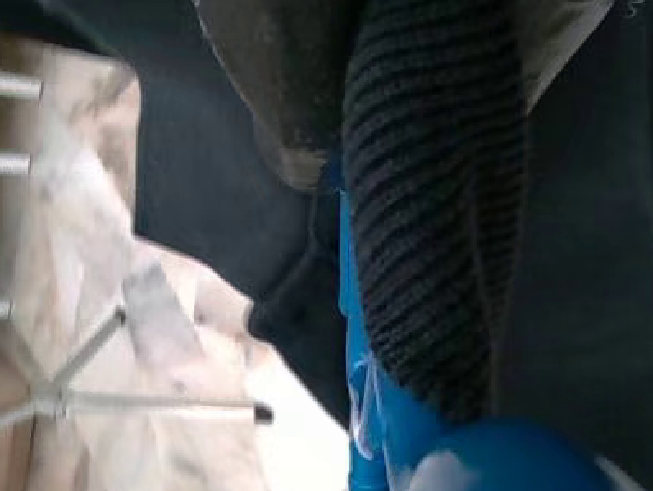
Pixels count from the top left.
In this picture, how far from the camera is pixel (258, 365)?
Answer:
About 1.13 m from the camera.
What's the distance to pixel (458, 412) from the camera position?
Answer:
Looks like 0.06 m.
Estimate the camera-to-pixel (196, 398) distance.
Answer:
Looks like 1.24 m.
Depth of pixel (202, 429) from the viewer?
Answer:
About 1.23 m from the camera.
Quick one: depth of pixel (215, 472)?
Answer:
1.21 m from the camera.
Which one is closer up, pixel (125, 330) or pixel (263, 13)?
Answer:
It's pixel (263, 13).
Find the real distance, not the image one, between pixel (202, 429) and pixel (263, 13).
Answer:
Looks like 1.25 m.
